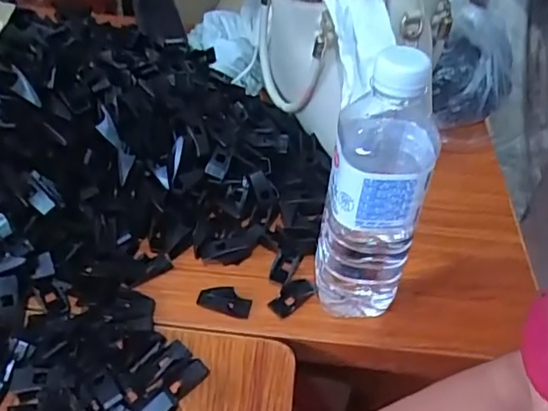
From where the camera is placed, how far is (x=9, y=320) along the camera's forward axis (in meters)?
0.414

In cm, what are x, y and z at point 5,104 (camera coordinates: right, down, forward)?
(-21.8, -8.2, 46.2)

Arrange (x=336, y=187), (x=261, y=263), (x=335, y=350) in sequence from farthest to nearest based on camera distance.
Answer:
(x=261, y=263) > (x=335, y=350) > (x=336, y=187)

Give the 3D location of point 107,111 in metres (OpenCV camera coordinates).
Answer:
(-0.145, -0.081, 0.496)

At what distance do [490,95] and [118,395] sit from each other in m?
0.490

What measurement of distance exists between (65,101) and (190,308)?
20.7cm

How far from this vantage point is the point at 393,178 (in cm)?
35.0

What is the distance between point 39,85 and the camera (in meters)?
0.482

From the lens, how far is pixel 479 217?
537mm

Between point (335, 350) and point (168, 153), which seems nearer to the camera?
point (335, 350)

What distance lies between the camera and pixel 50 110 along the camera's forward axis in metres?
0.478

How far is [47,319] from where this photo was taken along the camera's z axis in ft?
1.380

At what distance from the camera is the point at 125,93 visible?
519mm

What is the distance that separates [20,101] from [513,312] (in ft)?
1.438

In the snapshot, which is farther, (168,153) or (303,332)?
(168,153)

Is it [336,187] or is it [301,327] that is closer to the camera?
[336,187]

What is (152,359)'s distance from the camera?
406 millimetres

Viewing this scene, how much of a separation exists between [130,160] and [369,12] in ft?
0.776

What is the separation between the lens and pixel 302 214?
520mm

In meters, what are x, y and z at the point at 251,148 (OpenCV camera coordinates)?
(-0.021, -0.053, 0.526)

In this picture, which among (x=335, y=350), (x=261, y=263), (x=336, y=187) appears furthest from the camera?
(x=261, y=263)

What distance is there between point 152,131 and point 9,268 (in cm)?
17.3

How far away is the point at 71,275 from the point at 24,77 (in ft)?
0.565
